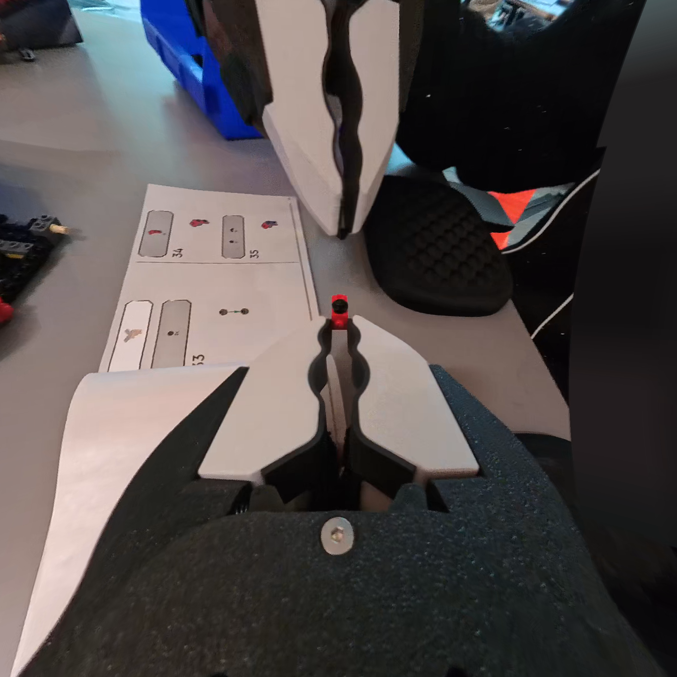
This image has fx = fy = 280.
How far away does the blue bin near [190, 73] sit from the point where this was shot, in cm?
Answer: 27.9 cm.
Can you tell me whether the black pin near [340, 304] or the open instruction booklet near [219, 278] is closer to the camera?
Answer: The black pin.
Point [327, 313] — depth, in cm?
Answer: 20.9 cm.
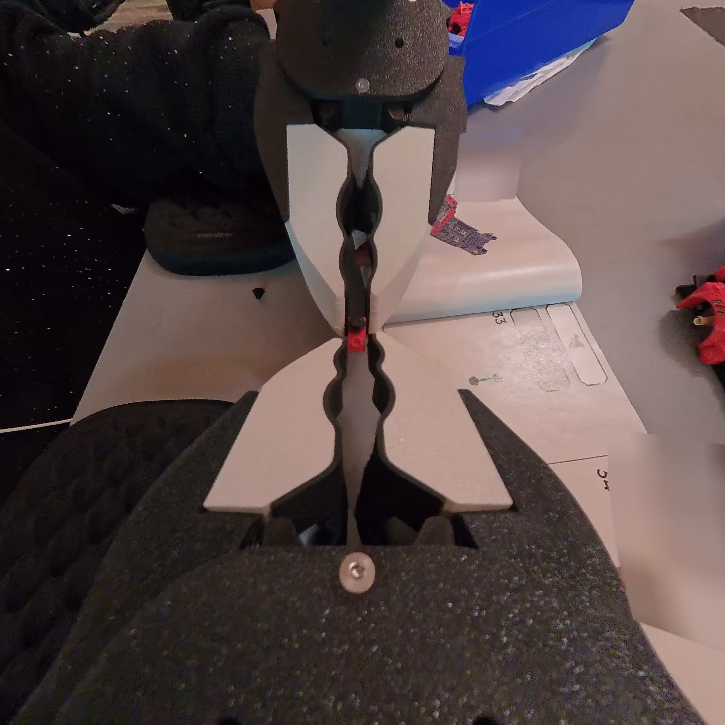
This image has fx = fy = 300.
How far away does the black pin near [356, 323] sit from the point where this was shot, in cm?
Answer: 13.3 cm.
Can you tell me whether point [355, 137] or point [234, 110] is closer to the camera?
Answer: Point [355, 137].
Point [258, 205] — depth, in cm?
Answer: 22.2 cm.
